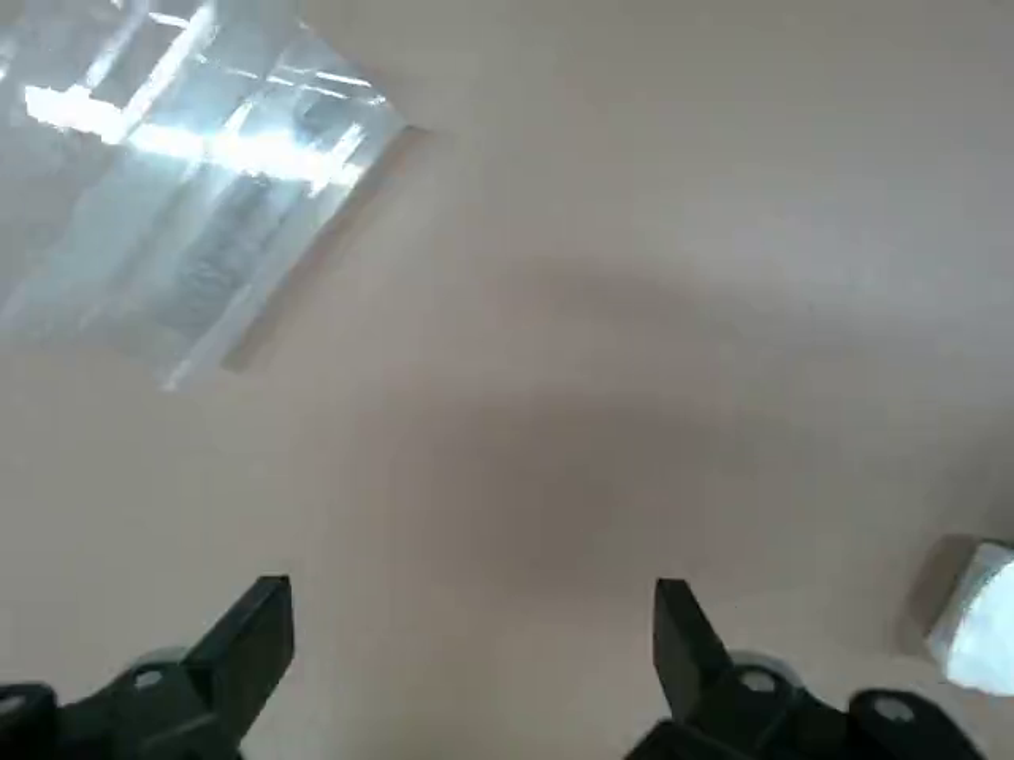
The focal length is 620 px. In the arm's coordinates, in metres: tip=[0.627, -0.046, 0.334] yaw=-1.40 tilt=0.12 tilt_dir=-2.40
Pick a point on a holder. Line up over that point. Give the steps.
Holder: at (190, 190)
Going straight down, the gripper lands at: (477, 355)
Gap right in the picture ≈ -0.195 m
Gap up in the picture ≈ 0.123 m
Picture right, in the arm's axes = (cos(yaw), sin(yaw)) = (cos(-1.40), sin(-1.40)) = (0.170, -0.985)
Picture up, in the arm's axes = (-sin(yaw), cos(yaw)) = (0.985, 0.170)
Move = gap right · picture right + gap up · picture up = -0.195 · (0.170, -0.985) + 0.123 · (0.985, 0.170) = (0.088, 0.213) m
New position = tip + move = (0.627, -0.046) + (0.088, 0.213) = (0.715, 0.167) m
Length of the move = √(0.088² + 0.213²) = 0.230 m
Already lined up (within 0.02 m)? 0.230 ≥ 0.02, so no
